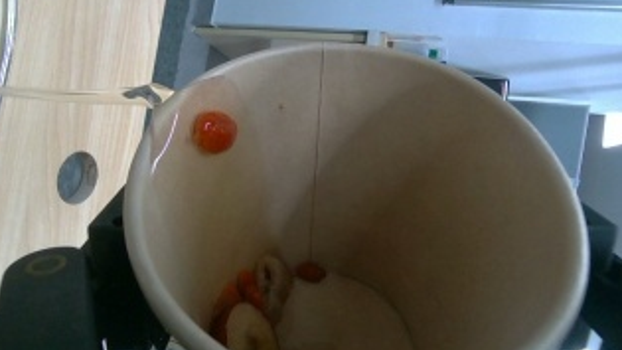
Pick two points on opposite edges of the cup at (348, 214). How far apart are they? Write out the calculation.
Real size ~ 7.4 cm
Opposite edges: (125, 214), (581, 214)
Size in the image = 581 - 125 = 456 px
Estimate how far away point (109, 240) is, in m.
0.07
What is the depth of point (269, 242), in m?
0.13
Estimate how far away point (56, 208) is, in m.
0.38
